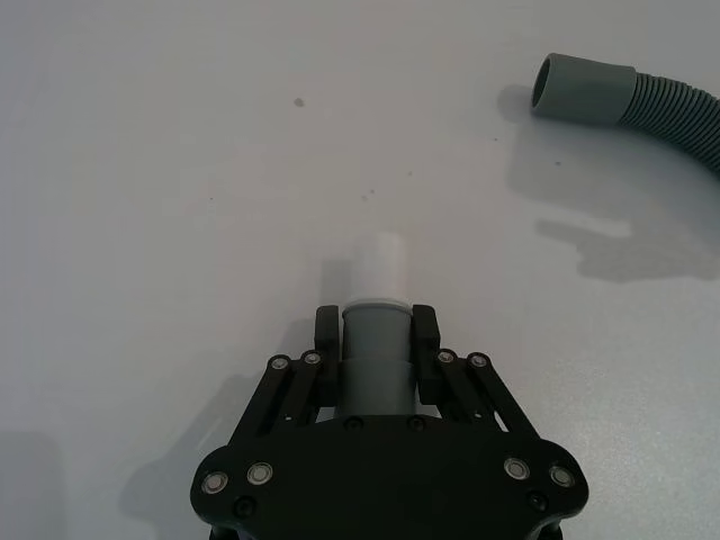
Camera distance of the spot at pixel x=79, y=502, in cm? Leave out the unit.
13.2
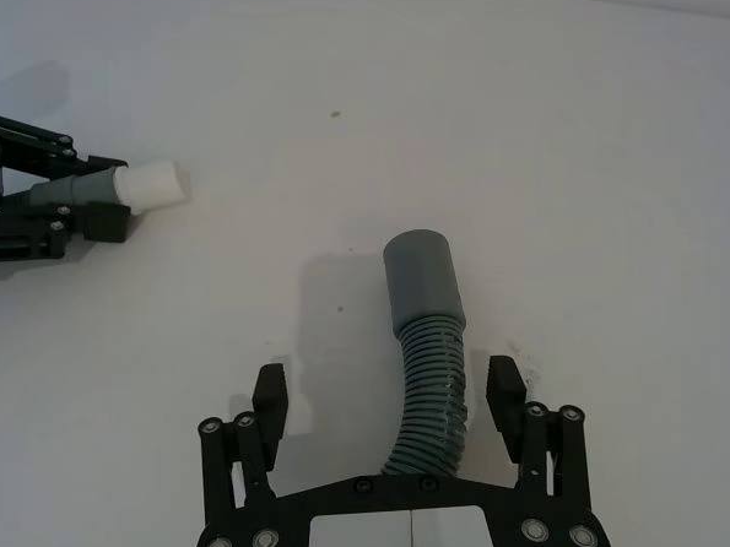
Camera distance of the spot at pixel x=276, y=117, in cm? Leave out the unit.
26.9
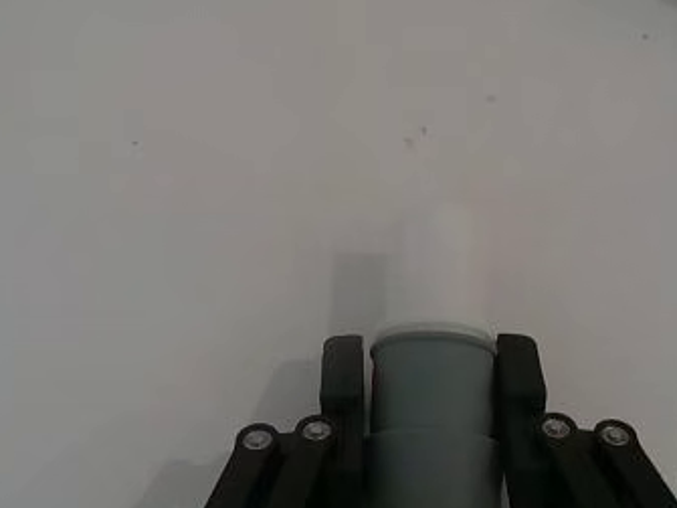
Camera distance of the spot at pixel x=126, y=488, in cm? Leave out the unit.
15.7
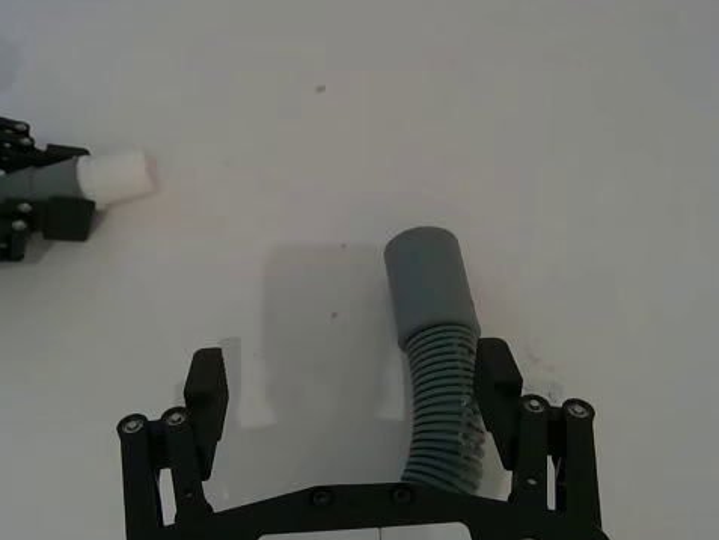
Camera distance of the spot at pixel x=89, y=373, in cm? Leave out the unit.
22.2
